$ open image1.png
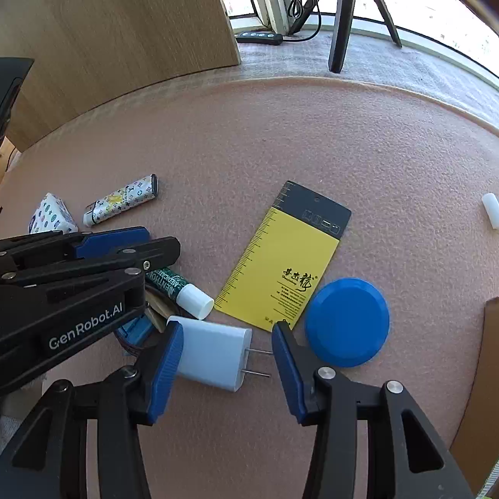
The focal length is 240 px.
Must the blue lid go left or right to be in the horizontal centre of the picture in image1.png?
left
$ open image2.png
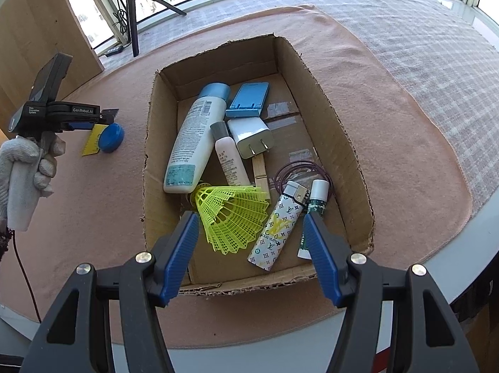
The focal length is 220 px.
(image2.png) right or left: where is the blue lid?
left
